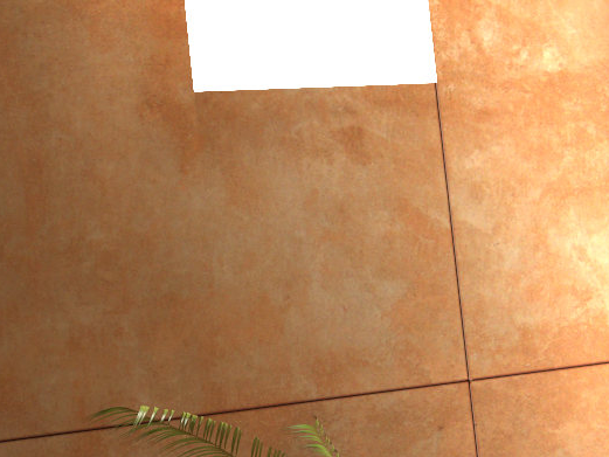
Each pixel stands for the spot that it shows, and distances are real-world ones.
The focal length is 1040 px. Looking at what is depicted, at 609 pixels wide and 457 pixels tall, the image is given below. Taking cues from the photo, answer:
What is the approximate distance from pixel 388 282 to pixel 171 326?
525 millimetres

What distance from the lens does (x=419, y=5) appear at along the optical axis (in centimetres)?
258

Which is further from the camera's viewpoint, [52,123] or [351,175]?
[351,175]

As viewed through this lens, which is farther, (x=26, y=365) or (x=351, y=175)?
(x=351, y=175)

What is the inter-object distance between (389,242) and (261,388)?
0.46 meters

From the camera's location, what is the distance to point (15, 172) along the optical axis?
7.12ft

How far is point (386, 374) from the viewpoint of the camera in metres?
2.39

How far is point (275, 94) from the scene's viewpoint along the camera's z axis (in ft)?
7.81

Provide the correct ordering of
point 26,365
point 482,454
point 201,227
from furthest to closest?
point 482,454, point 201,227, point 26,365

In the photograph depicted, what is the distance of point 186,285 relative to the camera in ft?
7.42

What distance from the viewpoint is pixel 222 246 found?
2301 millimetres

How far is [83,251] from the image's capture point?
2197mm

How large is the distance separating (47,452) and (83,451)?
0.08 metres

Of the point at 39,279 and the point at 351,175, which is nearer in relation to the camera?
the point at 39,279

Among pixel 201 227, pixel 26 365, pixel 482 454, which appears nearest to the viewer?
pixel 26 365

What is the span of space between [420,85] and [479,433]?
2.75 feet

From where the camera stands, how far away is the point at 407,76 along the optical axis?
8.76 ft

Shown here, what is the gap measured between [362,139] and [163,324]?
0.64m

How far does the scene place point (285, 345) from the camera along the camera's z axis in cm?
232

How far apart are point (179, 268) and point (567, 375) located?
3.27 feet

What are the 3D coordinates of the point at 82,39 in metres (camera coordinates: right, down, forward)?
(-0.48, -0.41, 2.25)

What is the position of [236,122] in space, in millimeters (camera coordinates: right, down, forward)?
(-153, -239, 2344)

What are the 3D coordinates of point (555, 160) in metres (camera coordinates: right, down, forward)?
(0.62, -0.17, 2.61)
